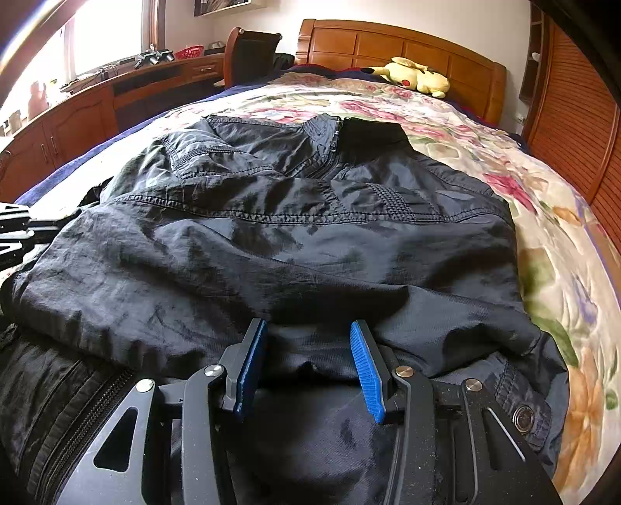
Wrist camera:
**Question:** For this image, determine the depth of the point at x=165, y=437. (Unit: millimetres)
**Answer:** 51 millimetres

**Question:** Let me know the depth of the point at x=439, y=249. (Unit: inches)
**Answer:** 5.7 inches

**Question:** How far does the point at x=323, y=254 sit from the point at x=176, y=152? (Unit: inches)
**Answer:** 9.4 inches

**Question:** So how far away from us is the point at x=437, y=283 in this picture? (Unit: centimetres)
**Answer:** 13.6 centimetres

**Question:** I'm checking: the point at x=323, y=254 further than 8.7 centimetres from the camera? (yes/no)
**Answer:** yes

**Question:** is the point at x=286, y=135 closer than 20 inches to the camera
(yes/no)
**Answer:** yes

